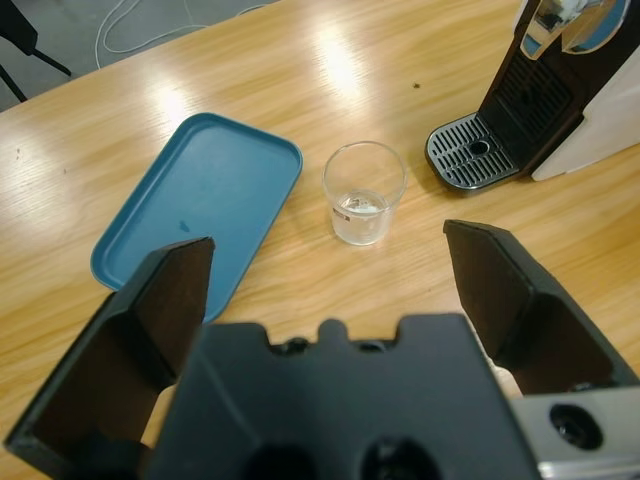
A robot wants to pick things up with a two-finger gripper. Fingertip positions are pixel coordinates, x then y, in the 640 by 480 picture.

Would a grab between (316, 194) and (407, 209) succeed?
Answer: Yes

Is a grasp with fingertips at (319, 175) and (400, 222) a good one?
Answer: Yes

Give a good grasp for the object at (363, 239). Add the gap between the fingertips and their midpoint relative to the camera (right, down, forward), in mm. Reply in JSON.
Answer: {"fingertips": [[316, 187], [413, 193]], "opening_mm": 90, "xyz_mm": [35, -64, 276]}

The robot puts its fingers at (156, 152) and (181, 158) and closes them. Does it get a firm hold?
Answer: Yes

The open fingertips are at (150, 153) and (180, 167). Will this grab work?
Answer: Yes

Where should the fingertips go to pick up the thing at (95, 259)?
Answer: [[138, 174], [163, 186]]

